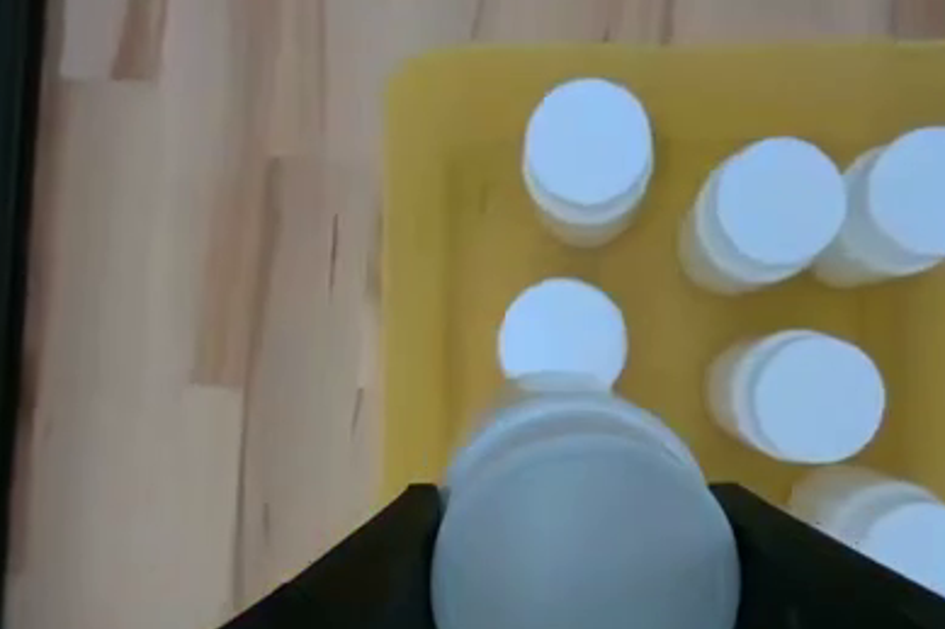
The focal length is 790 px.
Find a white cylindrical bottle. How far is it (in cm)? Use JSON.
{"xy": [924, 183], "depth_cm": 21.2}
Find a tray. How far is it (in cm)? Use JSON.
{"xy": [836, 95], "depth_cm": 24.1}
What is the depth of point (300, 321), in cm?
30.3
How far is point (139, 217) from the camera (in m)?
0.307
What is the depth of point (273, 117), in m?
0.301
